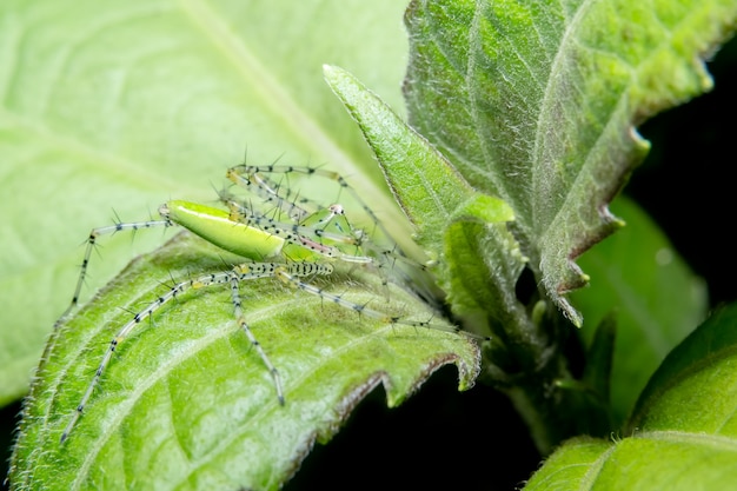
Q: What distance is the green lynx spider from the camera at? Reply in plain English.
A: Around 105mm.
Q: Could you estimate how far the spot at pixel 14,226 is from the camera? Reply in plain English.
A: It's 119mm away.
Q: What distance separates the spot at pixel 615,7 from the camera? Reply in plain English.
A: Close to 78mm.
Q: Depth reading at the spot at pixel 84,397? Reply in plain English.
A: I'd say 88mm.
Q: I need to know if the spot at pixel 531,1 is closer than 50mm to the camera. (yes/no)
A: no
Q: Checking: how far is the green lynx spider at 269,239 from the spot at pixel 14,226? Reply in plain English.
A: ~30mm
